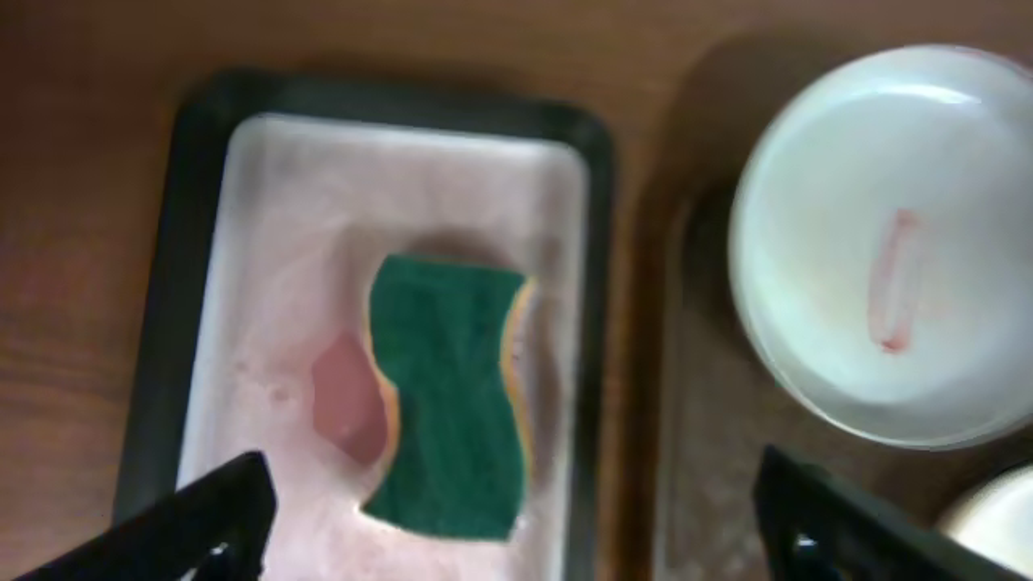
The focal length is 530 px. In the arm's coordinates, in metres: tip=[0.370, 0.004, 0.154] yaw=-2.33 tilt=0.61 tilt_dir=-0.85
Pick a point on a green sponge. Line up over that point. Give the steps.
Green sponge: pixel (447, 396)
Going straight down, the gripper lands at: (494, 416)
Offset right in the image ~ -0.020 m
Offset up in the image ~ 0.008 m
Image right, in the arm's axes = (cos(yaw), sin(yaw)) = (cos(-2.33), sin(-2.33)) = (-0.688, -0.725)
Image up, in the arm's axes = (-sin(yaw), cos(yaw)) = (0.725, -0.688)
Move = offset right * image right + offset up * image up = -0.020 * (-0.688, -0.725) + 0.008 * (0.725, -0.688) = (0.020, 0.009) m
Goal = tip + move = (0.370, 0.004) + (0.020, 0.009) = (0.390, 0.013) m
Length of the move = sqrt(0.020**2 + 0.009**2) = 0.022 m
Lined up before the move (within 0.02 m)? 0.022 >= 0.02, so no
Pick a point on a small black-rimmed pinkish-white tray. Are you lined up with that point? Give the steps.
Small black-rimmed pinkish-white tray: pixel (194, 192)
Going straight down, the gripper lands at: (494, 416)
Offset right in the image ~ -0.142 m
Offset up in the image ~ 0.099 m
Image right, in the arm's axes = (cos(yaw), sin(yaw)) = (cos(-2.33), sin(-2.33)) = (-0.688, -0.725)
Image up, in the arm's axes = (-sin(yaw), cos(yaw)) = (0.725, -0.688)
Move = offset right * image right + offset up * image up = -0.142 * (-0.688, -0.725) + 0.099 * (0.725, -0.688) = (0.169, 0.035) m
Goal = tip + move = (0.370, 0.004) + (0.169, 0.035) = (0.539, 0.039) m
Length of the move = sqrt(0.169**2 + 0.035**2) = 0.173 m
Lined up (within 0.02 m)? 0.173 >= 0.02, so no
